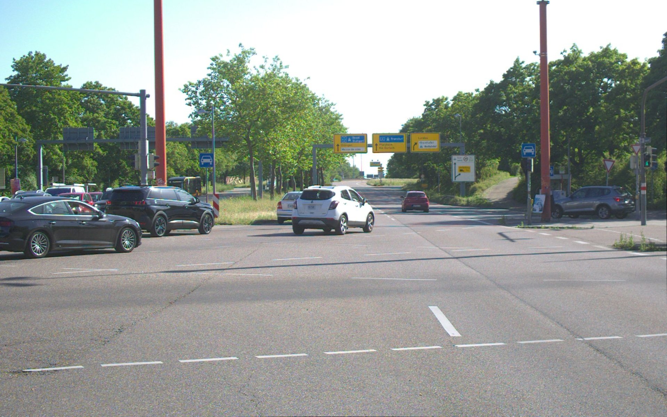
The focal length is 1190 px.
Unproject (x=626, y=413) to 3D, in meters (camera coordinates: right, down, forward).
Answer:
(2.06, 1.45, 8.33)

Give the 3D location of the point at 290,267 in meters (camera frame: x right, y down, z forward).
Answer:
(-0.78, 1.21, 22.95)

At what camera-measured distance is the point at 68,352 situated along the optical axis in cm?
1144

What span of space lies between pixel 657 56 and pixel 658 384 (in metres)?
67.4

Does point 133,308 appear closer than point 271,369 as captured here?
No

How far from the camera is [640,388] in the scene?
9.49m

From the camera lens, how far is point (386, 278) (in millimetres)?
20194

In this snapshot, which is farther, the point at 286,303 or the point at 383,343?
the point at 286,303

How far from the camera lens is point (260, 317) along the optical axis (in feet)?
46.6

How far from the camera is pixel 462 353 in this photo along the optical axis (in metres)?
11.5

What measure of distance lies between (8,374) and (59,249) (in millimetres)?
16898

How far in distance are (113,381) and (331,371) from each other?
6.06ft

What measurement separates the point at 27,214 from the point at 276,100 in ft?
177

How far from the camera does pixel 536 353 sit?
37.7ft

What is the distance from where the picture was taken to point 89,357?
11127 millimetres

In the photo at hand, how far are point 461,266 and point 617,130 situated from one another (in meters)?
53.2

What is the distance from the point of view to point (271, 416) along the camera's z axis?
8.21 metres

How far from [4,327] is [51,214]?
13.9 meters

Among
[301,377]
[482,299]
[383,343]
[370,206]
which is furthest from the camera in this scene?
[370,206]

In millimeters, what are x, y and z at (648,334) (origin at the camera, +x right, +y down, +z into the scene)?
(3430, 1403, 12874)

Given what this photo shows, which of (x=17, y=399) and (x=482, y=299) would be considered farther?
(x=482, y=299)

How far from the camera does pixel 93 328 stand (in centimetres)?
1322

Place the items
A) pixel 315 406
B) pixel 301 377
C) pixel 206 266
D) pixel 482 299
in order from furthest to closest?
1. pixel 206 266
2. pixel 482 299
3. pixel 301 377
4. pixel 315 406
